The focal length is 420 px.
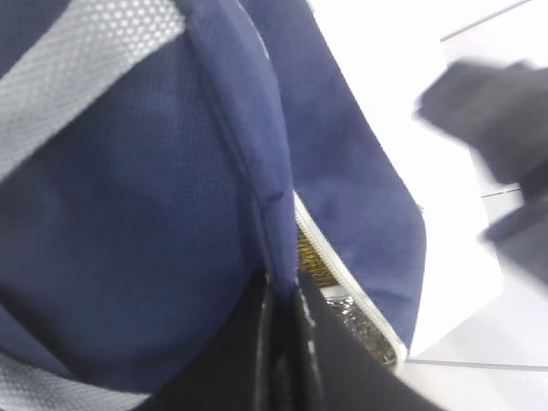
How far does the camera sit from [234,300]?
0.123 meters

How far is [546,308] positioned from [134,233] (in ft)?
3.312

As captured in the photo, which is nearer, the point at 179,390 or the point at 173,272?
the point at 179,390

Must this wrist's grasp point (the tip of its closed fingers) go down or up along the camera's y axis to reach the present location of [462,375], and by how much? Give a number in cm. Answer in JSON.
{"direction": "down", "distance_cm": 40.4}

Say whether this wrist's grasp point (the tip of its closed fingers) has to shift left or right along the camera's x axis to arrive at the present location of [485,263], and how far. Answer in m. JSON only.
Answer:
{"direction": "right", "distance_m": 0.353}

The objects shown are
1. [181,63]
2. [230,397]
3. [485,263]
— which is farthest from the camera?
[485,263]

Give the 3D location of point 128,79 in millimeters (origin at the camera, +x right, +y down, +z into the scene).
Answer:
(-33, -26, 97)

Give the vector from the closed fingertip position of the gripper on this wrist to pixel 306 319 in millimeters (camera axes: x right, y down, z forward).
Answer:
(5, -6, -24)

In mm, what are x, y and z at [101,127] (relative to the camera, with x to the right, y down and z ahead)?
(-41, -15, 102)

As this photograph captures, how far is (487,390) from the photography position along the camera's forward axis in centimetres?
99.0

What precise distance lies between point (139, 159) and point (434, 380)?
1.154 metres

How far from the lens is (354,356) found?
0.268ft

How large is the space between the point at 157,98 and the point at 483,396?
1.153 meters

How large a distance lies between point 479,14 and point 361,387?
3.092 feet

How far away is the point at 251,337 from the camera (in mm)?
89

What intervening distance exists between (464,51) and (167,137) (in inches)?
36.61

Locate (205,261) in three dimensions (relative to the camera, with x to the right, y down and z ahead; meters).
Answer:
(-0.019, 0.019, 0.116)

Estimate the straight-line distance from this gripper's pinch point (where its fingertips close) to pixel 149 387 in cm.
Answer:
4.8

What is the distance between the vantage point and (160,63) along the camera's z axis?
0.097m

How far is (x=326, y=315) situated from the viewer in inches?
3.86

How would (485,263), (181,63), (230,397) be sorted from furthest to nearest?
(485,263) > (181,63) > (230,397)

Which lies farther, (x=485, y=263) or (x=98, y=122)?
(x=485, y=263)

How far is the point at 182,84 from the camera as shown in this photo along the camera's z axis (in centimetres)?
9.8

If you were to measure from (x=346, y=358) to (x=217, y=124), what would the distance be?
0.059 m

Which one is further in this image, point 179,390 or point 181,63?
point 181,63

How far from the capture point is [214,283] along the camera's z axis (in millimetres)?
119

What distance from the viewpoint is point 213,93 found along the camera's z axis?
0.100 m
